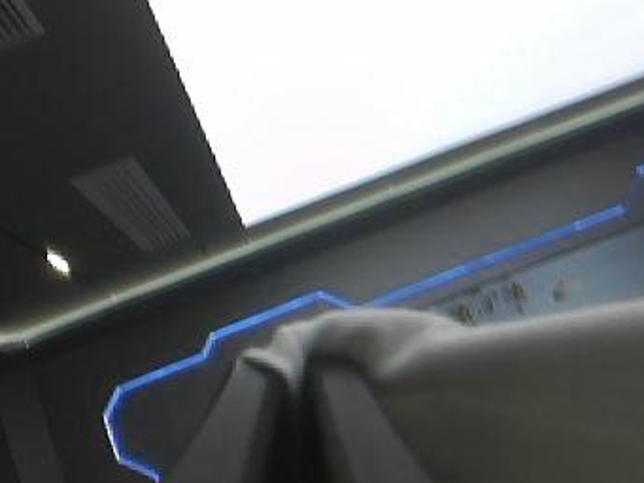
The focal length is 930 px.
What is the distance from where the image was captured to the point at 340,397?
0.340 feet

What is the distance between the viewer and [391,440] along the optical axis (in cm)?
9.5

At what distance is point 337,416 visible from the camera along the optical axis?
99 mm

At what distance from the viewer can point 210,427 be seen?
0.317 ft

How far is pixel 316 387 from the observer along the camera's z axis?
4.25 inches

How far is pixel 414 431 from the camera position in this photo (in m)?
0.13

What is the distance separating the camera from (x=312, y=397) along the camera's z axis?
110 millimetres

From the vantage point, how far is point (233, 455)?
0.09 m
